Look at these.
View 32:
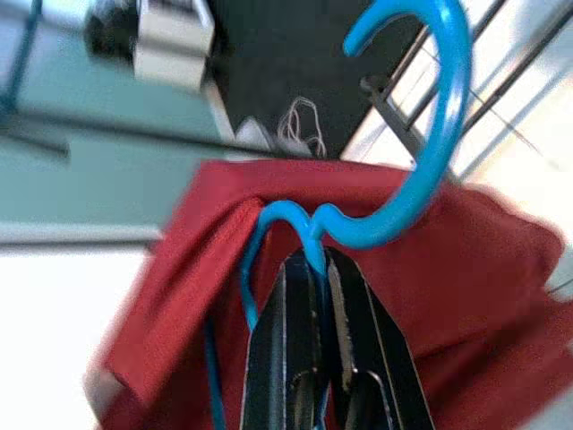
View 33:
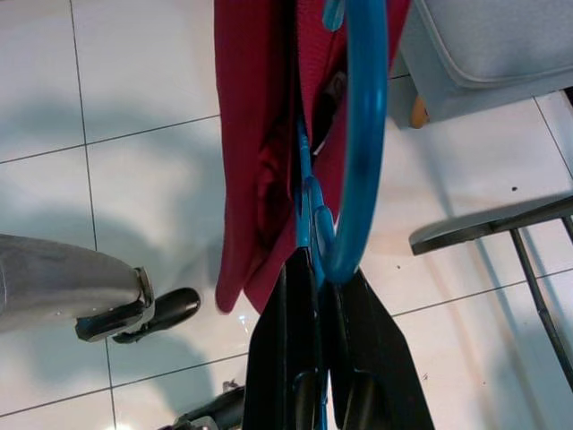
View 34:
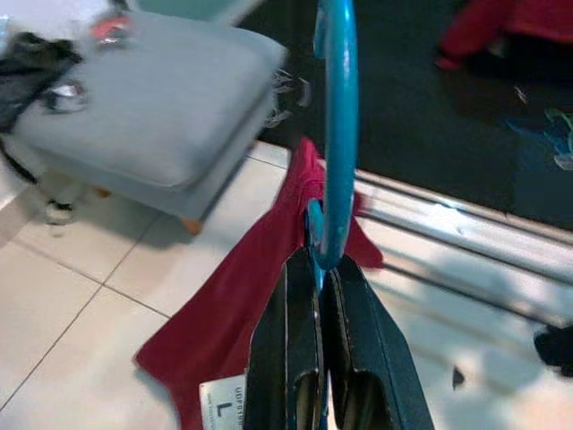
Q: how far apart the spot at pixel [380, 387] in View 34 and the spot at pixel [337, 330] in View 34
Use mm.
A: 13 mm.
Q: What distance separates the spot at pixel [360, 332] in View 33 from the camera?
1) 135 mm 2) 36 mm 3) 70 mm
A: 3
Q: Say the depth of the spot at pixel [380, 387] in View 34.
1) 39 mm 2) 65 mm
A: 2
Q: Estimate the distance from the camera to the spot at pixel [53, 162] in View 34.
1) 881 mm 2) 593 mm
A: 1
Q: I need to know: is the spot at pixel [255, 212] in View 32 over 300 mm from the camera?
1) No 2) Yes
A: 1
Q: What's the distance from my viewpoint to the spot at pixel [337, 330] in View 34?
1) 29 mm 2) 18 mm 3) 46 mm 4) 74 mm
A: 4
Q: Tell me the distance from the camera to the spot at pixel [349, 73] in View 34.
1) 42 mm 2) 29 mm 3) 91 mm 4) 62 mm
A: 4
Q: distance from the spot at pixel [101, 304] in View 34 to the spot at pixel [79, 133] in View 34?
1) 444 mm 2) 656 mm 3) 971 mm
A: 1
